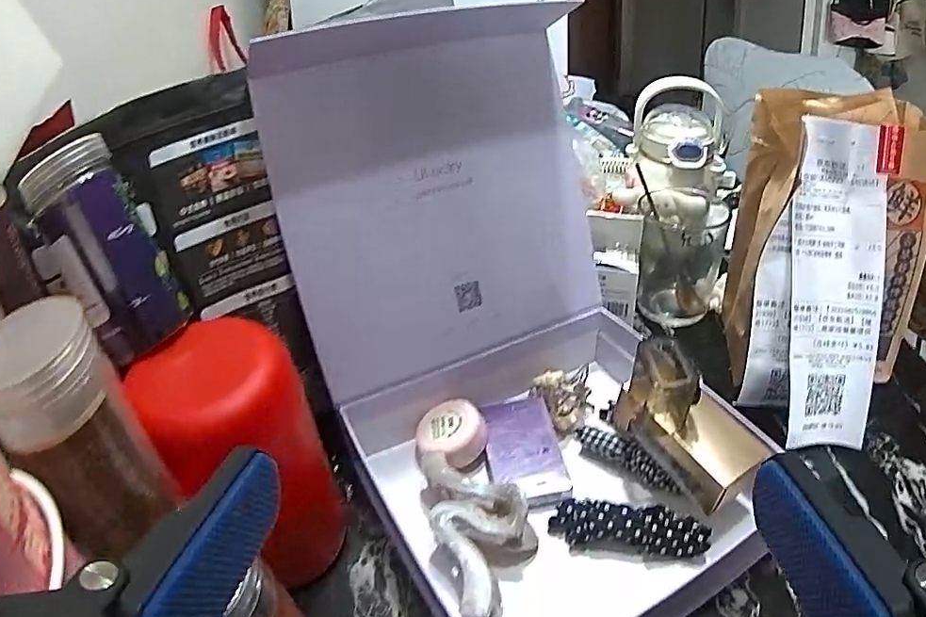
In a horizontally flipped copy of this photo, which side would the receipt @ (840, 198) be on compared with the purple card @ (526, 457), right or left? left
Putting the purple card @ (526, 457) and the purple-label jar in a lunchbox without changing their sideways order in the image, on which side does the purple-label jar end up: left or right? left
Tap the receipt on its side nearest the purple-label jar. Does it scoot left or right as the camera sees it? right
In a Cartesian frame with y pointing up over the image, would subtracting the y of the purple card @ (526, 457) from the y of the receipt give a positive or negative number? positive
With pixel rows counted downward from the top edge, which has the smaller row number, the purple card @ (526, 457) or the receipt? the receipt
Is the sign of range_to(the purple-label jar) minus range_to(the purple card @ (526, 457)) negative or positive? negative
